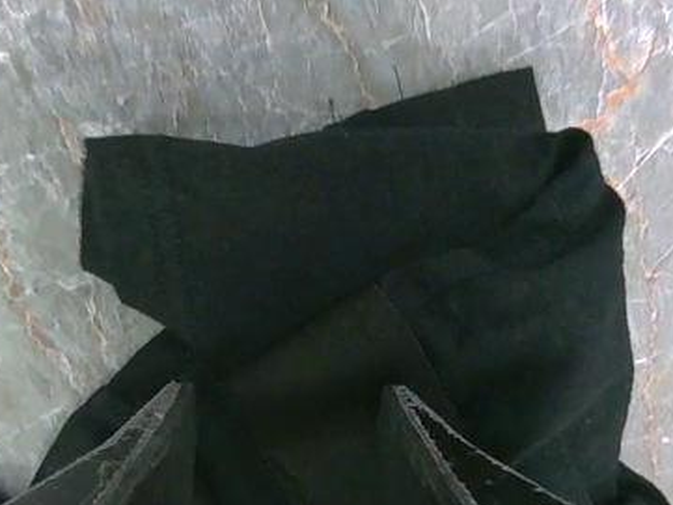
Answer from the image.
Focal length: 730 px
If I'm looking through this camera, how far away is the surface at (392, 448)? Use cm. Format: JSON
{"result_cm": 11.7}

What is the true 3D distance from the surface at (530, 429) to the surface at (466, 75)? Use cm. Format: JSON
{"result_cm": 8.4}

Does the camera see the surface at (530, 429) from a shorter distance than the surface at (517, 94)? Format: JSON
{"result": true}

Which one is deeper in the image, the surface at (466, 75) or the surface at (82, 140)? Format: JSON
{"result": "surface at (466, 75)"}

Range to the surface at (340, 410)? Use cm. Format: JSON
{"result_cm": 14.6}

